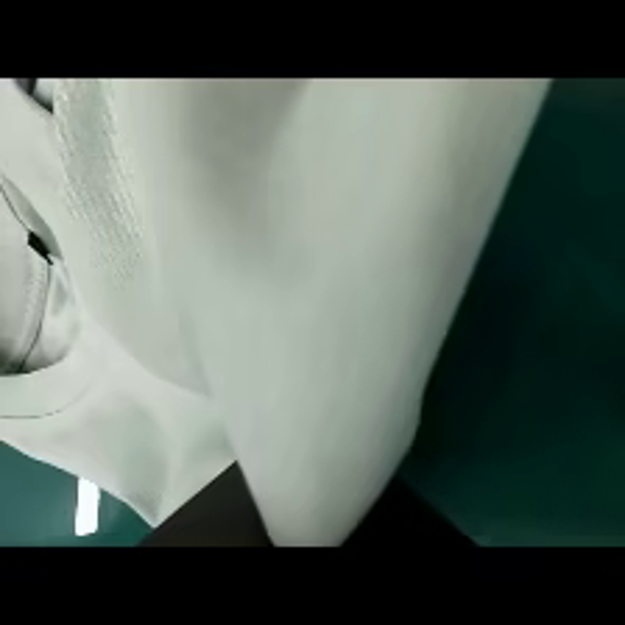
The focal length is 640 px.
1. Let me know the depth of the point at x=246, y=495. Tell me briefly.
It's roughly 122 mm from the lens.
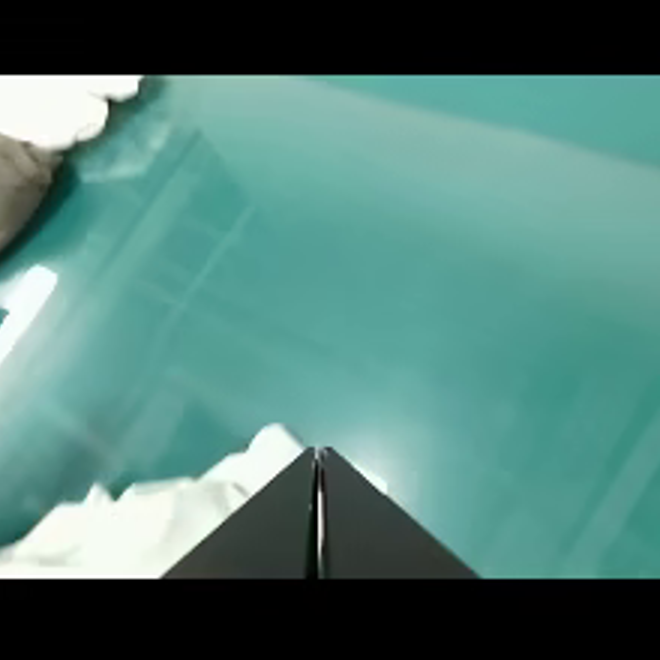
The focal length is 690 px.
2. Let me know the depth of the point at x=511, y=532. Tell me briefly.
It's roughly 513 mm from the lens.
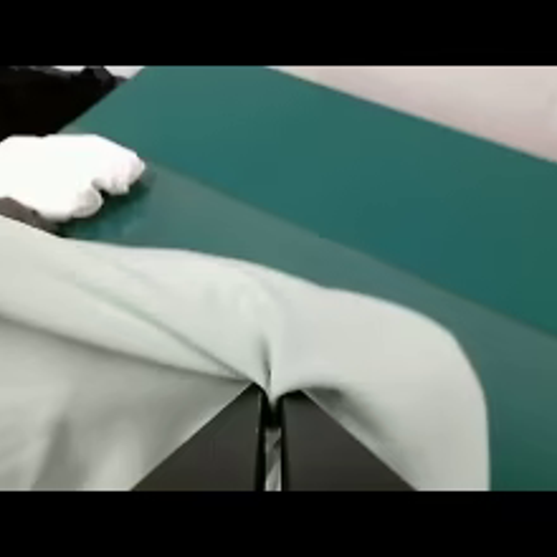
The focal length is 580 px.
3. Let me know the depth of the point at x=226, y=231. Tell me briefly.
It's roughly 880 mm from the lens.
